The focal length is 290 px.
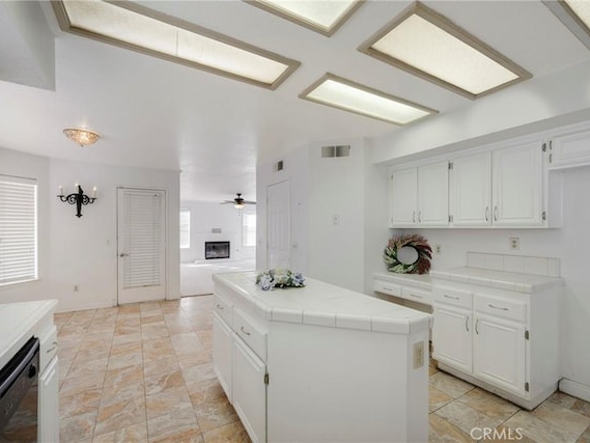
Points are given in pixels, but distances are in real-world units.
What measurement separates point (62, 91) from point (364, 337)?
2780 mm

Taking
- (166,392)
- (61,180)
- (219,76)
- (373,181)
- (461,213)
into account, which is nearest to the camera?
(219,76)

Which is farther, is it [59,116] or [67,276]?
[67,276]

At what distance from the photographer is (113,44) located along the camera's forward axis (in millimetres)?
1629

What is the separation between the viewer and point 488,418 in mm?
2164

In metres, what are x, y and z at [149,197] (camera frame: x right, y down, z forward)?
(-2.66, -0.44, 5.29)

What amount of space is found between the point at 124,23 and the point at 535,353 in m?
3.48

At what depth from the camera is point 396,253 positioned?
371 centimetres

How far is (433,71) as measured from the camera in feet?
6.94

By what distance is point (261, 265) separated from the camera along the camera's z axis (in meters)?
5.07

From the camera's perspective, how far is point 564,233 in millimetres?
2556

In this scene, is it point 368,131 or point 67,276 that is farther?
point 67,276

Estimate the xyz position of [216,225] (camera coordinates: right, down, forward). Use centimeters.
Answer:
(-321, 17, 1177)

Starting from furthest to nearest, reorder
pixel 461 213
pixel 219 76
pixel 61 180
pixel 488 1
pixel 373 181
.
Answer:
1. pixel 61 180
2. pixel 373 181
3. pixel 461 213
4. pixel 219 76
5. pixel 488 1

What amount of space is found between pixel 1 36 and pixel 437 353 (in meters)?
3.64

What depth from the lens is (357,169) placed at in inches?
143

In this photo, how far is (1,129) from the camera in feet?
10.2

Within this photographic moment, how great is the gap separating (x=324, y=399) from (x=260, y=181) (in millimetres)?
4051

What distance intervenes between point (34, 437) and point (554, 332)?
139 inches

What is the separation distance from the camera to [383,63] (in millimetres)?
1952

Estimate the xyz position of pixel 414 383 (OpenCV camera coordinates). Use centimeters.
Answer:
(53, 72, 133)

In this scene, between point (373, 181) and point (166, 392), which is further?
point (373, 181)

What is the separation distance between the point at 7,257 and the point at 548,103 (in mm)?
6273
